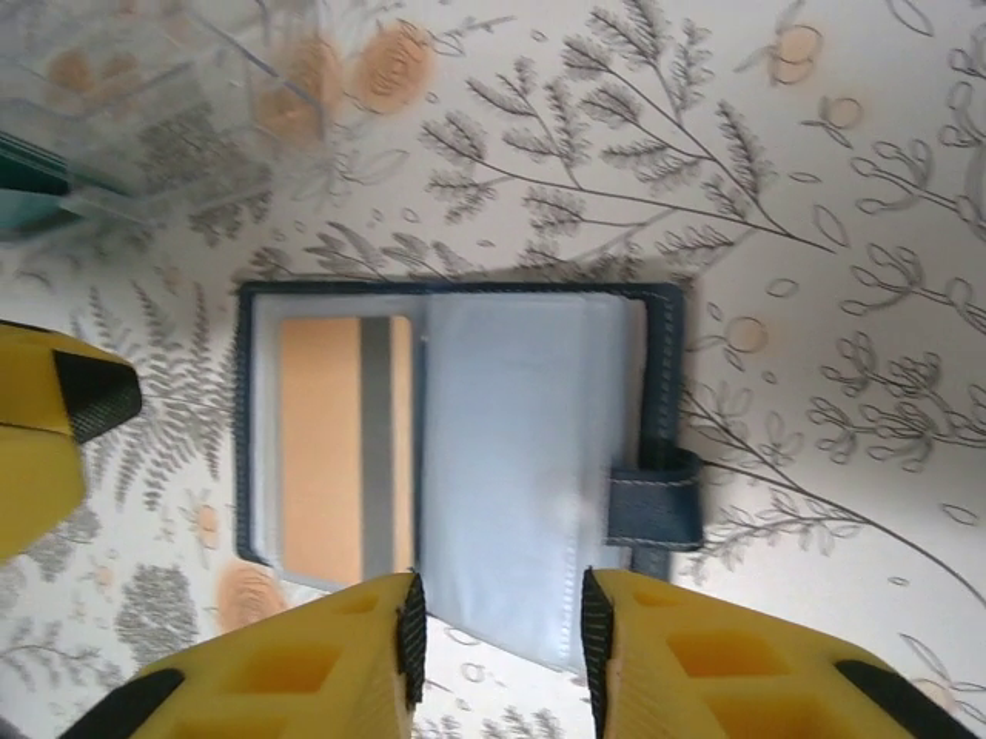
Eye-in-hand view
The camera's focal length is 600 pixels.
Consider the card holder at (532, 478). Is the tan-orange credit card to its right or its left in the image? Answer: left
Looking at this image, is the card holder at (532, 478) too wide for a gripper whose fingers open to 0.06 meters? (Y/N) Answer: Y
